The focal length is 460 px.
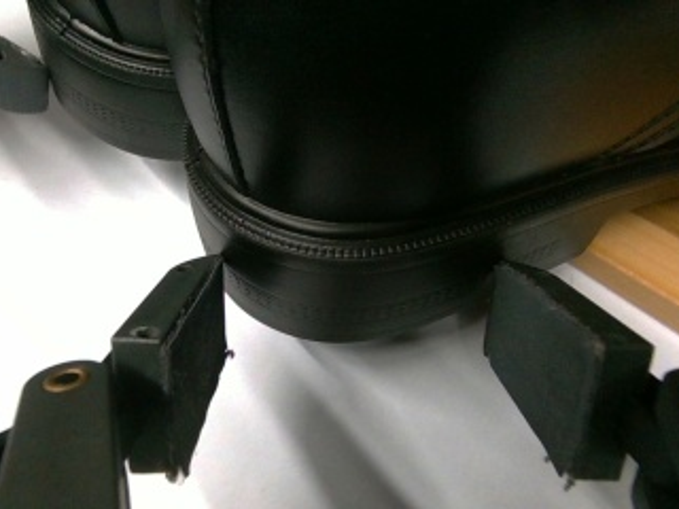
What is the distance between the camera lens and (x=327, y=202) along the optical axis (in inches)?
3.04

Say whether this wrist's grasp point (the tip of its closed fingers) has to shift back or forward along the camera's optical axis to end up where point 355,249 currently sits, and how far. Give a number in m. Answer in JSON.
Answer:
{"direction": "back", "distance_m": 0.032}

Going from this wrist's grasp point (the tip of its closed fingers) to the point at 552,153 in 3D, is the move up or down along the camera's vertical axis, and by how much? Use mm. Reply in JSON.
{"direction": "up", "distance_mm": 24}

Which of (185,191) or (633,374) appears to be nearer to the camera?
(633,374)

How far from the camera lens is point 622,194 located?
9.5 centimetres

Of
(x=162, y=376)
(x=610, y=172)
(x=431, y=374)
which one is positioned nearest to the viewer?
(x=162, y=376)

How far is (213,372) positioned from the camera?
0.085 metres

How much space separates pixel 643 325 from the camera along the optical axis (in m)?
0.130

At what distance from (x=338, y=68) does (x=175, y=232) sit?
112mm

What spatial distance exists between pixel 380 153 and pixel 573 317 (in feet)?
0.132

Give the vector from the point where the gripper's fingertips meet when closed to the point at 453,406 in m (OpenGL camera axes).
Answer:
(0.027, -0.033, -0.009)

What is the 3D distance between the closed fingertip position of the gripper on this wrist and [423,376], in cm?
3.6

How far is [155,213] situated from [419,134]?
0.121m

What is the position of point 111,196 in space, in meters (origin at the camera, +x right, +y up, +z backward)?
(-0.090, 0.023, -0.176)

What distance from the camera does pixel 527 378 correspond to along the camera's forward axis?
83 millimetres

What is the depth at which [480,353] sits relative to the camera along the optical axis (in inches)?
5.04

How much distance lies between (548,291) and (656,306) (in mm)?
70

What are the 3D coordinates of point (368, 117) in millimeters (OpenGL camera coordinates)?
(5, 22, -76)

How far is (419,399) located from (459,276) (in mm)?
46

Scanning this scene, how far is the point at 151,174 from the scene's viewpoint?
180 mm

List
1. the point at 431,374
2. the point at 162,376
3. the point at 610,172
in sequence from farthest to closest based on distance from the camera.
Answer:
the point at 431,374 > the point at 610,172 > the point at 162,376

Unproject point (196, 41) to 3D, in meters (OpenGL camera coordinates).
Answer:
(-0.019, 0.029, -0.060)

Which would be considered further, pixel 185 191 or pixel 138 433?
pixel 185 191

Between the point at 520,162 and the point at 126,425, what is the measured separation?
0.246 ft

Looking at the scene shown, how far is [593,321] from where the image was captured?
7.1cm

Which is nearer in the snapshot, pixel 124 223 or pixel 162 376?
pixel 162 376

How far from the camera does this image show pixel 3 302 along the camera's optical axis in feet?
0.503
